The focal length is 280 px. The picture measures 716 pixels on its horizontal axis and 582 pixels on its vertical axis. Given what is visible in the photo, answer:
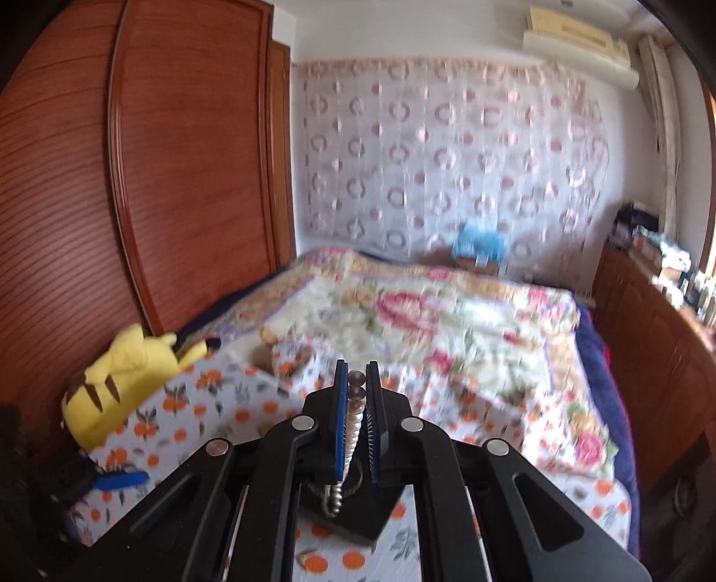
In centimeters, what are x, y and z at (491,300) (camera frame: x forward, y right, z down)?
(111.0, 58.9, -0.6)

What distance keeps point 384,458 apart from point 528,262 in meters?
2.033

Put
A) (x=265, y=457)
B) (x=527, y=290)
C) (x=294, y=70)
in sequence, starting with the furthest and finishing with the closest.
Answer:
(x=294, y=70) > (x=527, y=290) > (x=265, y=457)

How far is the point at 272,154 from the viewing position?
3.633 ft

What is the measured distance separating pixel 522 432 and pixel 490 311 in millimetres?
641

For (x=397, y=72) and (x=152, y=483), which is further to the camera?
(x=397, y=72)

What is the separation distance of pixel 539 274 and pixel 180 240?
2.103 meters

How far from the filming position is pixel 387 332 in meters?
0.931

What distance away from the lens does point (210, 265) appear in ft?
3.181

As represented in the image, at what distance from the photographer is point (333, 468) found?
6.9 centimetres

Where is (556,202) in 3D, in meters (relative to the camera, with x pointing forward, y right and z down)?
(1.400, 1.331, -0.664)

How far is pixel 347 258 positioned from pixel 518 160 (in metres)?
1.317

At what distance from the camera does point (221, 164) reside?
34.57 inches

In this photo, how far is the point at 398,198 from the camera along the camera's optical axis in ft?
6.142

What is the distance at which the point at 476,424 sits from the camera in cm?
57.2

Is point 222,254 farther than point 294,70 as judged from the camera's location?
No

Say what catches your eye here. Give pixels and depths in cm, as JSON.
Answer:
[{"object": "pearls", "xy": [356, 417], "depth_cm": 12.4}, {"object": "box", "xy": [354, 515], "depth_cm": 17.5}, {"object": "wooden wardrobe", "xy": [179, 179], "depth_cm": 72.9}]

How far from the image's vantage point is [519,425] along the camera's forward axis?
0.495 metres
